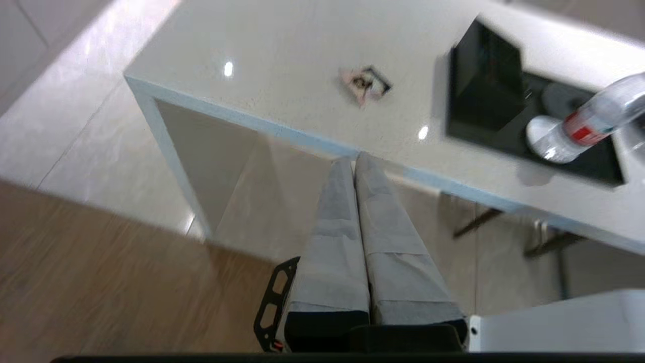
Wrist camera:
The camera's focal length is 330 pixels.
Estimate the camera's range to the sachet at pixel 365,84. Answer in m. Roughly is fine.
That's 0.59 meters.
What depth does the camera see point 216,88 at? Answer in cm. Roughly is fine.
Approximately 54 centimeters.
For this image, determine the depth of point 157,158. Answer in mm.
Close to 1434 millimeters.
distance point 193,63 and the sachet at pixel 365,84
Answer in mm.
The distance is about 299 millimeters.
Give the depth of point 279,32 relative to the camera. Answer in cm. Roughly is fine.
Around 62 centimeters.
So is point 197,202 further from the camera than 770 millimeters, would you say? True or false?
true
